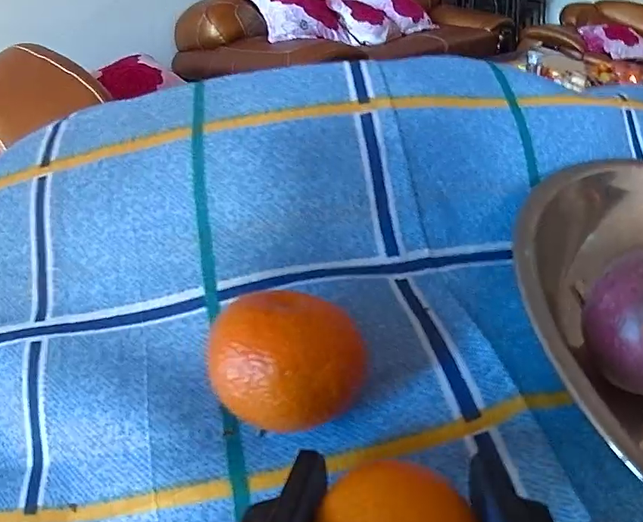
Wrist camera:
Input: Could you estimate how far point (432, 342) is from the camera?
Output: Point (432, 342) has a depth from the camera of 16.3 cm.
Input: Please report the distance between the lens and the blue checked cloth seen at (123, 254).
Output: The camera sees the blue checked cloth seen at (123, 254) at a depth of 18.9 cm.
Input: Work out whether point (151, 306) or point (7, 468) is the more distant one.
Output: Ranking point (151, 306) and point (7, 468) by depth, the farther comes out as point (151, 306).
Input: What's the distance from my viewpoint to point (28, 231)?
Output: From where the picture was taken, point (28, 231) is about 18.6 cm away.
